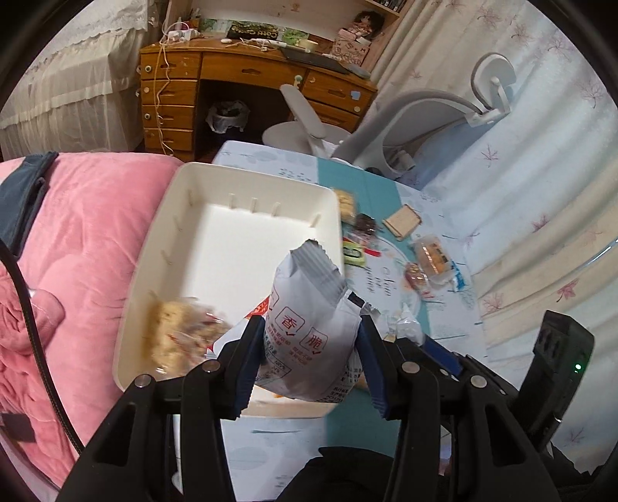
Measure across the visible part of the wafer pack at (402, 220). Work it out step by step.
Actual size ~ 6.2 cm
Endpoints: (394, 212), (413, 232)
Apparent size = sqrt((413 - 394)**2 + (232 - 212)**2) = 28 px
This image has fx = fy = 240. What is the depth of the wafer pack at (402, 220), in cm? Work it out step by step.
Distance from the camera = focal length * actual size / apparent size = 240 * 6.2 / 28 = 53.1 cm
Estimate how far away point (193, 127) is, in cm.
101.4
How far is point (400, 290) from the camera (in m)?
0.430
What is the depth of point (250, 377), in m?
0.081
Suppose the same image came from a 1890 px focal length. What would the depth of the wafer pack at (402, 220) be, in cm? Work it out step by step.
Distance from the camera = focal length * actual size / apparent size = 1890 * 6.2 / 28 = 418.5 cm
